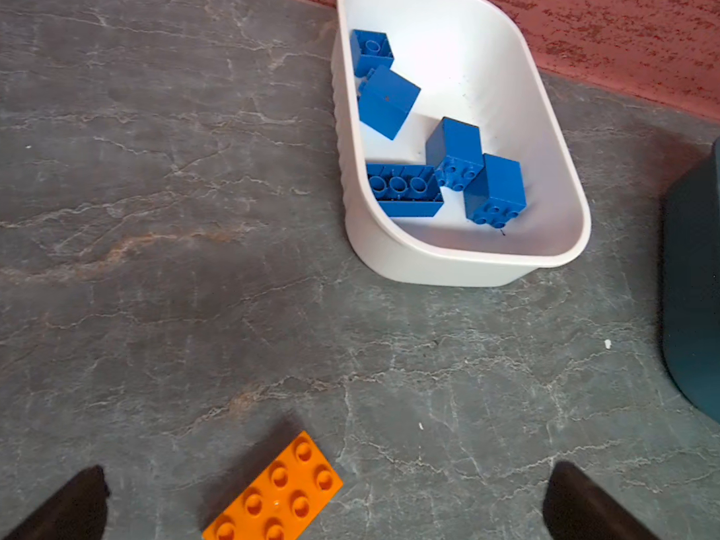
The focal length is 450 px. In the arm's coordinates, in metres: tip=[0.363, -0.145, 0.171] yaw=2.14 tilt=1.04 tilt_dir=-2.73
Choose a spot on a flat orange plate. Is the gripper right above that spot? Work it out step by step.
Flat orange plate: pixel (273, 512)
Where the gripper would land: (244, 514)
Offset right in the image ≈ 0.014 m
Offset up in the image ≈ 0.001 m
Image right, in the arm's axes = (cos(yaw), sin(yaw)) = (cos(2.14), sin(2.14)) = (-0.539, 0.842)
Image up, in the arm's axes = (-sin(yaw), cos(yaw)) = (-0.842, -0.539)
Move = offset right · image right + offset up · image up = 0.014 · (-0.539, 0.842) + 0.001 · (-0.842, -0.539) = (-0.008, 0.011) m
Target = tip + move = (0.363, -0.145) + (-0.008, 0.011) = (0.355, -0.134) m
Distance to move = √((-0.008)² + 0.011²) = 0.014 m
Lined up (within 0.02 m)? 0.014 < 0.02, so yes
